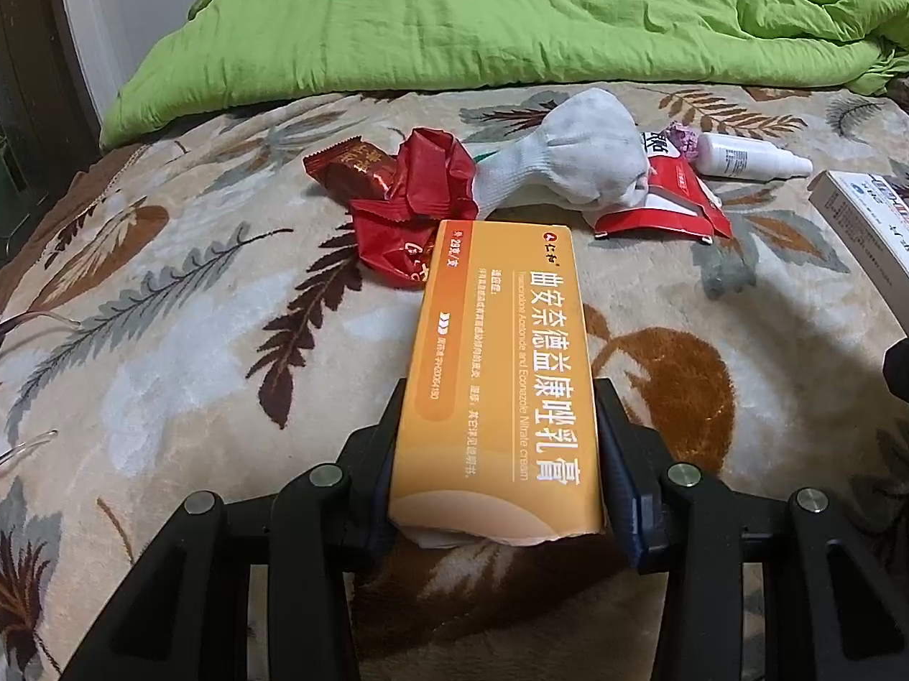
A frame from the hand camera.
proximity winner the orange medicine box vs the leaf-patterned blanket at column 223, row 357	orange medicine box
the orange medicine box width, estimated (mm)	44
